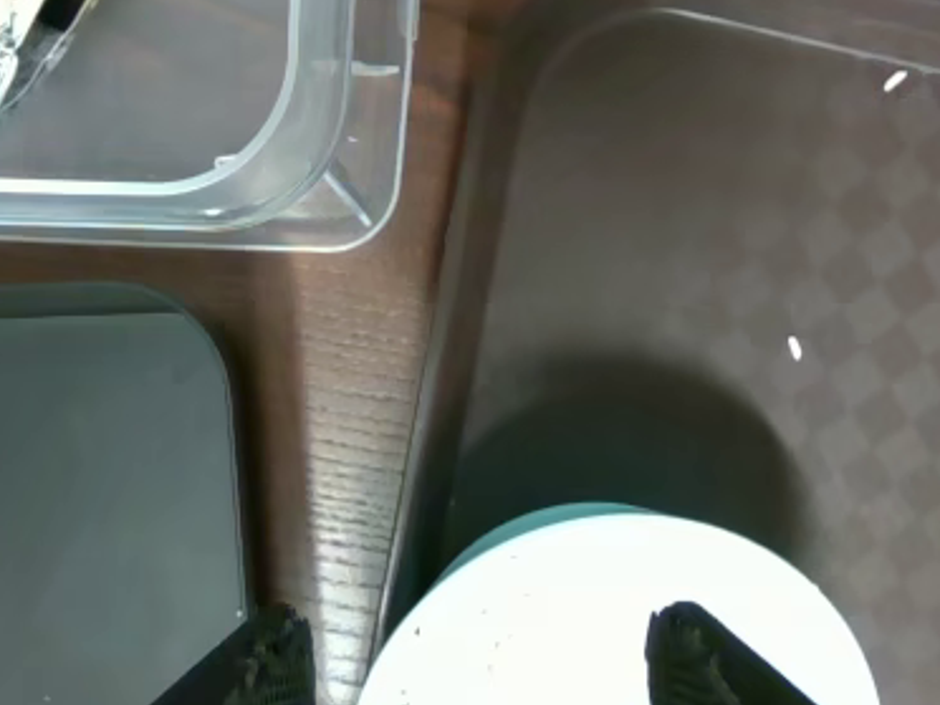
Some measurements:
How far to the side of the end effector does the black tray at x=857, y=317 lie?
Right 103mm.
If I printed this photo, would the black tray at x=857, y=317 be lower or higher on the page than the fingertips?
Higher.
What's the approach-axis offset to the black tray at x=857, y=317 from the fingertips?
130mm.
